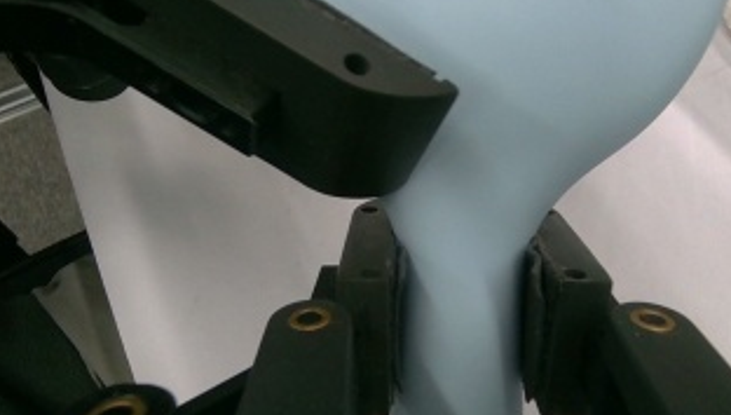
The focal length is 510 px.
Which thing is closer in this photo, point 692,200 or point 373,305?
point 373,305

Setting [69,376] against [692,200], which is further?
[69,376]

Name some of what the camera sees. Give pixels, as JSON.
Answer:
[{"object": "light blue hairbrush", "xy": [467, 99]}]

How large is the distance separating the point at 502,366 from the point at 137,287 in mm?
161

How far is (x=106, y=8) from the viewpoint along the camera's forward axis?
69mm

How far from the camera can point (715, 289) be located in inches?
6.94

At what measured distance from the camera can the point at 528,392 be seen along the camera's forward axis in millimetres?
83

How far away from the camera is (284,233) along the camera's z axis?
20.6 cm

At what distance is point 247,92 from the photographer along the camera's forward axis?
0.208 ft

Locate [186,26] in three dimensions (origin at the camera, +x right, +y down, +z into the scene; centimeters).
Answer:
(-2.1, -2.2, 6.4)

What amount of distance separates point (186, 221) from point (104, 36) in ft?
0.503

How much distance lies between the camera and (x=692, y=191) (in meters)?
0.196

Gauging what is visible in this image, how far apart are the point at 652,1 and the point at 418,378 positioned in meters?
0.066

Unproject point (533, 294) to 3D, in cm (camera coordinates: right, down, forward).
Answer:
(2.7, 1.4, 8.0)

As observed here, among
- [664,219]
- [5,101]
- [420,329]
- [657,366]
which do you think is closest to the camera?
[657,366]

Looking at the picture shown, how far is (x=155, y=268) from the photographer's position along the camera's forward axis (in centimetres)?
20.4

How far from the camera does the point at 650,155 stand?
0.206m
